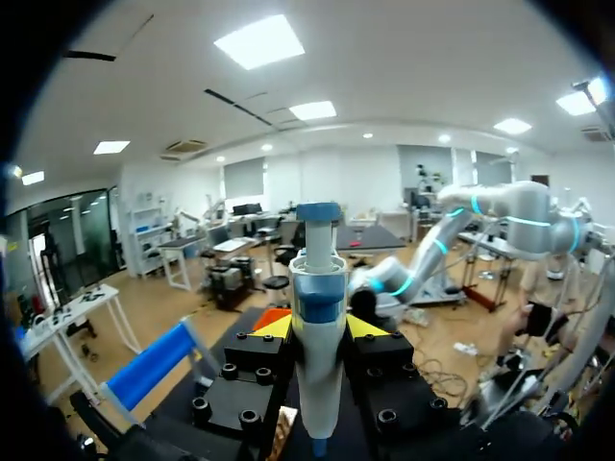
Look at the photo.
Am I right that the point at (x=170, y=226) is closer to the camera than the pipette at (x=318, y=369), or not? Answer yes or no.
No
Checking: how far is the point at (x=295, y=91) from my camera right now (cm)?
Approx. 207.9 cm
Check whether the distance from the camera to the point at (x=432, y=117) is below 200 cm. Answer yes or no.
No
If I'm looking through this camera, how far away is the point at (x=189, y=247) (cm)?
Approx. 449.0 cm
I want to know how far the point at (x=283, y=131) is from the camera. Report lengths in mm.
Approx. 3603 mm
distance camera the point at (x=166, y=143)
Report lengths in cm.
Approx. 273.4 cm
